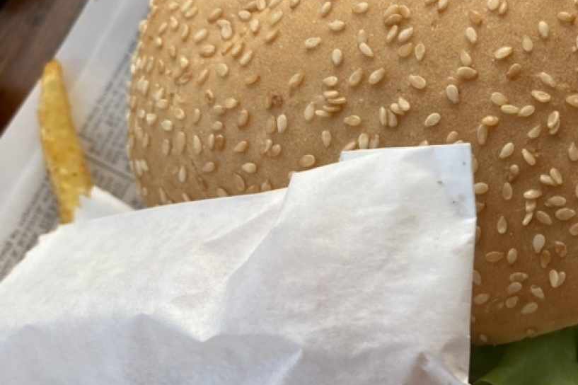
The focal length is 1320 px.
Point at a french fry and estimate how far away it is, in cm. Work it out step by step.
Position in the image: (61, 144)
Edge pixels: (47, 63), (71, 221)
Size in the image = √((71 - 47)² + (221 - 63)²) = 160 px
Real size ≈ 3.7 cm
Distance from the camera = focal length · real size / size in the image = 1320 · 3.7 / 160 = 30.5 cm
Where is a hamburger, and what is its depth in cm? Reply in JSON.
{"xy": [440, 56], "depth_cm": 25.5}
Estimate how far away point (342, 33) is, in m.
0.260
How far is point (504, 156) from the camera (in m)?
0.252
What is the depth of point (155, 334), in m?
0.236
